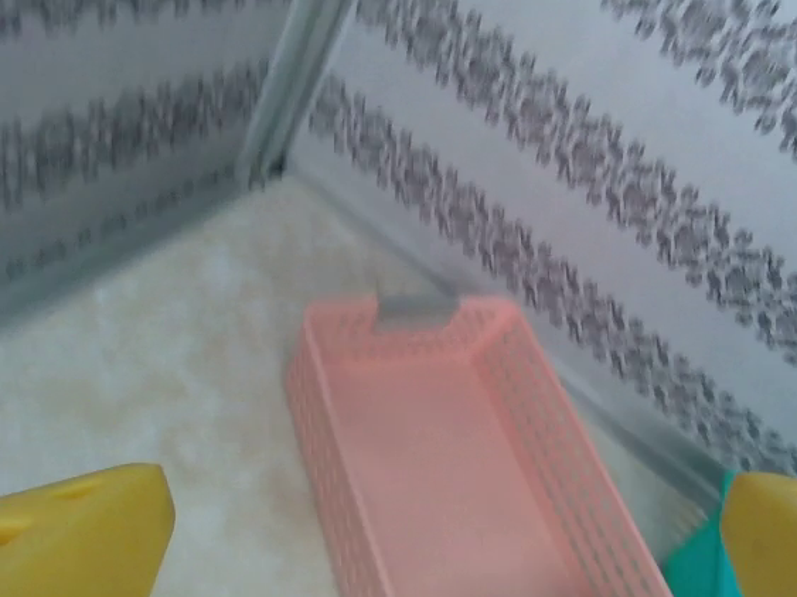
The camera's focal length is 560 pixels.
Relative to the teal basket seen at <700, 575>, is the gripper on the right?
Options: Yes | No
No
In terms of the image's left and right, which way does the teal basket seen at <700, 575> go to reach the pink basket seen at <473, 511>?
Options: left | right
left
